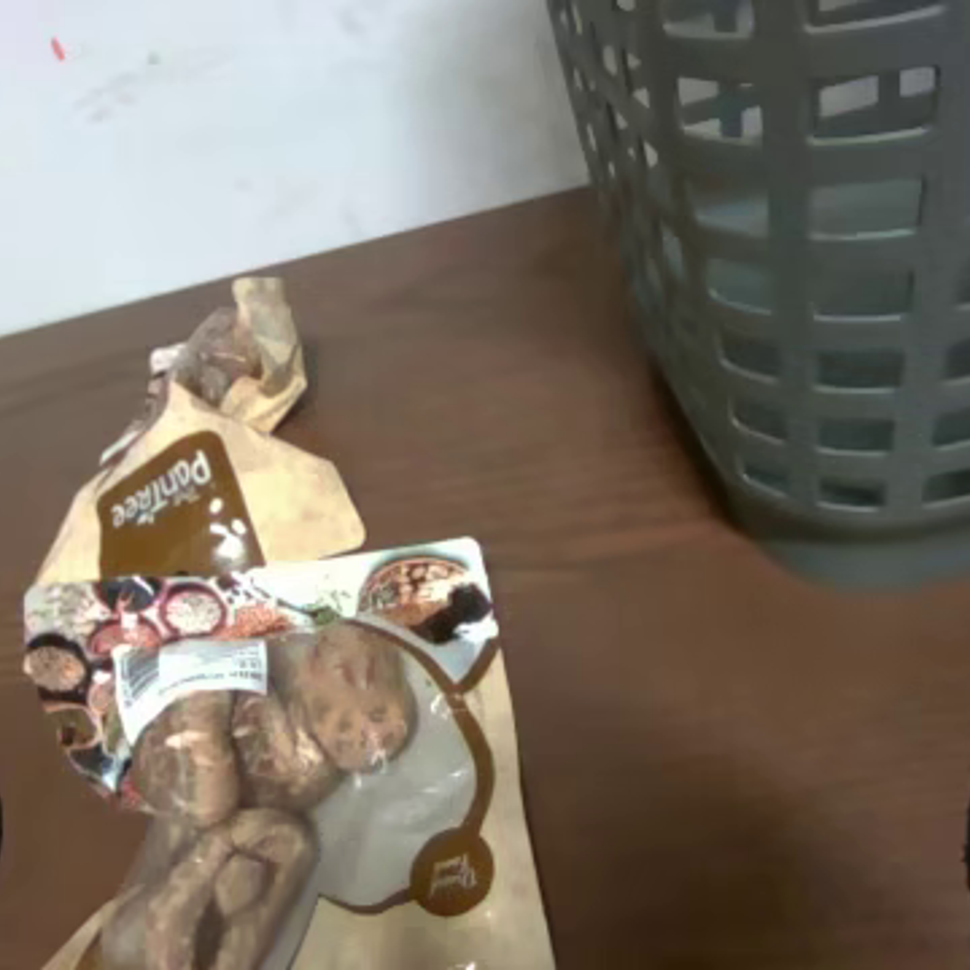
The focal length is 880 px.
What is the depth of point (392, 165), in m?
0.588
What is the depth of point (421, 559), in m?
0.315
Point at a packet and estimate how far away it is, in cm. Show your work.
Position in the image: (300, 728)
Edges: (96, 781), (515, 752)
Span in pixels = sqrt((515 - 96)**2 + (781 - 752)**2) = 420 px
True span ~ 12.8 cm
Distance from the camera = focal length * true span / span in pixels = 880 * 12.8 / 420 = 26.8 cm
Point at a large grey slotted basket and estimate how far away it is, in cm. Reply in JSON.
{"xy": [933, 189], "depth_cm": 17.4}
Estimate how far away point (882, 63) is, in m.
0.156
